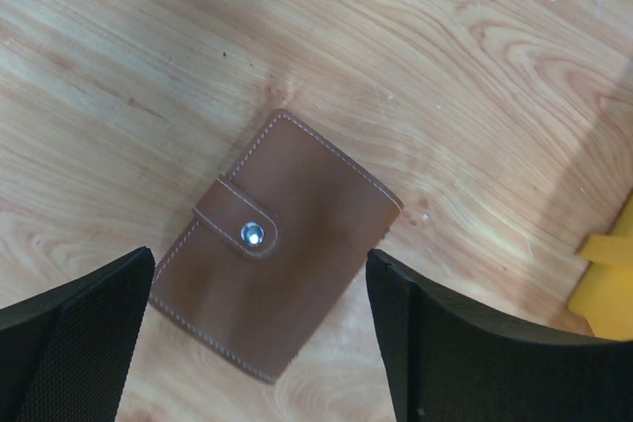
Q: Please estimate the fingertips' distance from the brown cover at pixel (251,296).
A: The separation between the fingertips and the brown cover at pixel (251,296) measures 26 millimeters.
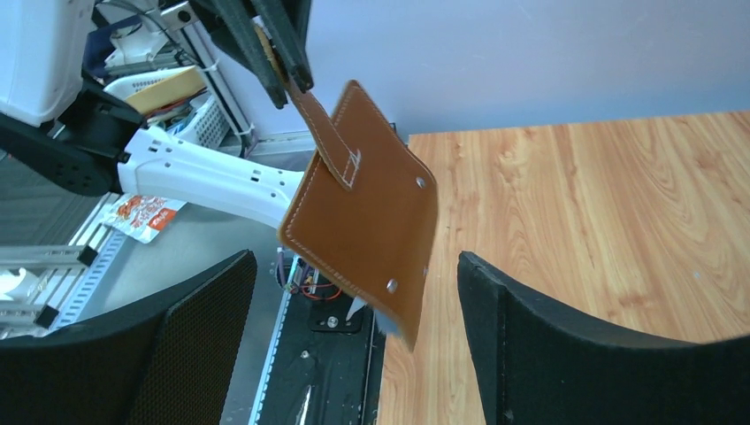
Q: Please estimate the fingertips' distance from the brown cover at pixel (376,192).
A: The separation between the fingertips and the brown cover at pixel (376,192) measures 56 millimeters.
